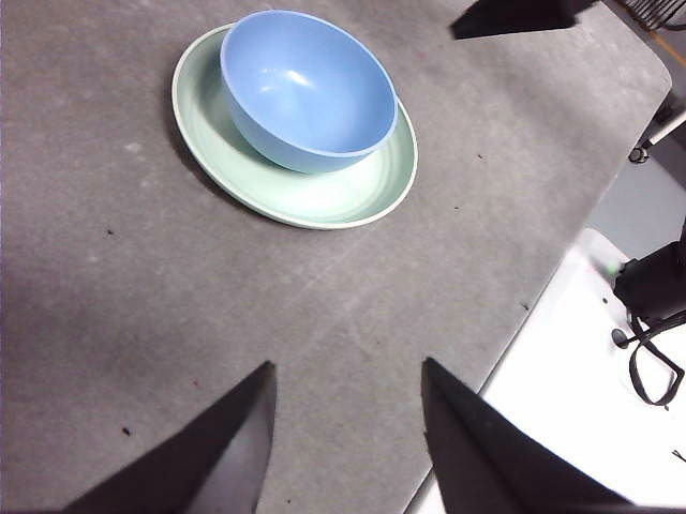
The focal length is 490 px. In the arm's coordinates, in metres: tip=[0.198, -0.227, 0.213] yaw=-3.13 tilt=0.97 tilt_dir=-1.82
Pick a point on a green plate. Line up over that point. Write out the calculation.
Green plate: pixel (351, 197)
Going straight down, the gripper lands at: (235, 483)
Gap right in the picture ≈ 0.067 m
Gap up in the picture ≈ 0.216 m
Picture right, in the arm's axes = (cos(yaw), sin(yaw)) = (cos(-3.13), sin(-3.13)) = (-1.000, -0.012)
Picture up, in the arm's axes = (-sin(yaw), cos(yaw)) = (0.012, -1.000)
Move = gap right × picture right + gap up × picture up = 0.067 × (-1.000, -0.012) + 0.216 × (0.012, -1.000) = (-0.064, -0.217) m
Target = tip + move = (0.198, -0.227) + (-0.064, -0.217) = (0.134, -0.444) m
Length of the move = √((-0.064)² + (-0.217)²) = 0.226 m
Already lined up (within 0.02 m)? 0.226 ≥ 0.02, so no
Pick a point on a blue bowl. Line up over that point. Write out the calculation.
Blue bowl: pixel (311, 95)
Going straight down, the gripper lands at: (235, 483)
Gap right in the picture ≈ 0.026 m
Gap up in the picture ≈ 0.308 m
Picture right, in the arm's axes = (cos(yaw), sin(yaw)) = (cos(-3.13), sin(-3.13)) = (-1.000, -0.012)
Picture up, in the arm's axes = (-sin(yaw), cos(yaw)) = (0.012, -1.000)
Move = gap right × picture right + gap up × picture up = 0.026 × (-1.000, -0.012) + 0.308 × (0.012, -1.000) = (-0.022, -0.308) m
Target = tip + move = (0.198, -0.227) + (-0.022, -0.308) = (0.176, -0.535) m
Length of the move = √((-0.022)² + (-0.308)²) = 0.309 m
Already lined up (within 0.02 m)? 0.309 ≥ 0.02, so no
